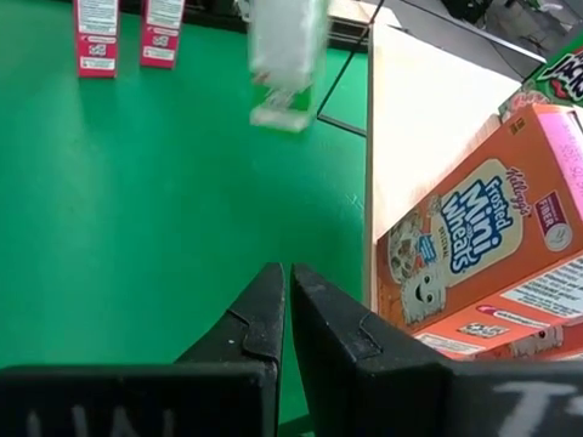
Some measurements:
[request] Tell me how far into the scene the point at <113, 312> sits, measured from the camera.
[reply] 31.3 cm
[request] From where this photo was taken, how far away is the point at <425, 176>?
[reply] 32.1 cm
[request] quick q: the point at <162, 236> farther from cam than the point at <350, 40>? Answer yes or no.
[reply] no
